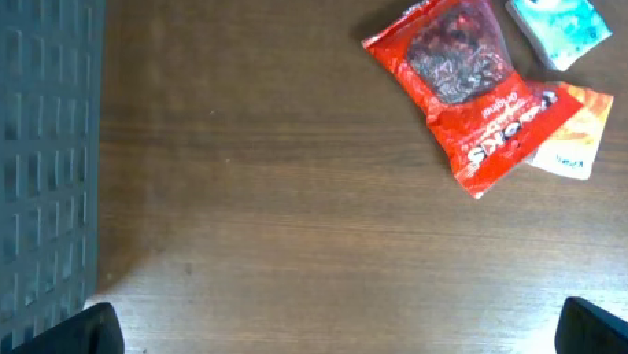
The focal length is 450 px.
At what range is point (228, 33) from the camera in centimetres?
40.1

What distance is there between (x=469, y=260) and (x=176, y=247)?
0.27 meters

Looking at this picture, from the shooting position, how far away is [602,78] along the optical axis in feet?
1.26

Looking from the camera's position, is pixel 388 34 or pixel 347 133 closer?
pixel 388 34

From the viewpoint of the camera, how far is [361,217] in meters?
0.41

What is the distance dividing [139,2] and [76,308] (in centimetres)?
27.1

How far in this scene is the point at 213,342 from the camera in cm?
42.8

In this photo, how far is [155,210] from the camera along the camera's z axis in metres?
0.42

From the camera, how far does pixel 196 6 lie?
1.313 feet

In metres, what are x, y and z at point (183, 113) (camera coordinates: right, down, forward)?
(-0.117, -0.058, 0.410)

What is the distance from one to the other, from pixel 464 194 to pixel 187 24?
293mm

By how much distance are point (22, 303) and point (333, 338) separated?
249 millimetres

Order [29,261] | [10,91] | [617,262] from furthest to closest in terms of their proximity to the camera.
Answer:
[617,262], [29,261], [10,91]

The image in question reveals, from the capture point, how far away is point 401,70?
371 mm

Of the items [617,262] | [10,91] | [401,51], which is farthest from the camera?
[617,262]

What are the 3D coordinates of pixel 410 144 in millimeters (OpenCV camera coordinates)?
(88, -29, 399)

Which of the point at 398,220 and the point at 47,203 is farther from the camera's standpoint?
the point at 398,220

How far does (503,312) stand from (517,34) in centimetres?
25.6

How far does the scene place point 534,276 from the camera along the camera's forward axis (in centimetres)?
40.3

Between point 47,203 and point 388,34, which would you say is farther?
point 388,34

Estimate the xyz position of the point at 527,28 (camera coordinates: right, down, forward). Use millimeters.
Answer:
(183, -127, 366)

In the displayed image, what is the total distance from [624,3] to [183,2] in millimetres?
396

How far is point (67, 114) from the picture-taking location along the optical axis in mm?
351
